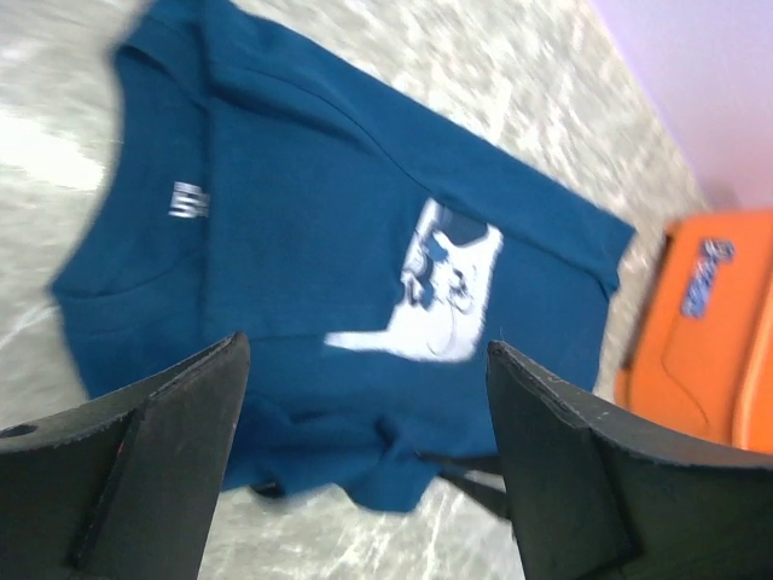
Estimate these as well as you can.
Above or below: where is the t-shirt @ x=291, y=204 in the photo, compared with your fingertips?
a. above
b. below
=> a.
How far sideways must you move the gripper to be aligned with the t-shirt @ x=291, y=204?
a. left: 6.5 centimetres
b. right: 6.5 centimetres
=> a.
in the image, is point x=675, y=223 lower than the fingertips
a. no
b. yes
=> a.
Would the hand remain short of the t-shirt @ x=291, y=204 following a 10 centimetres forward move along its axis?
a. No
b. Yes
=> b.
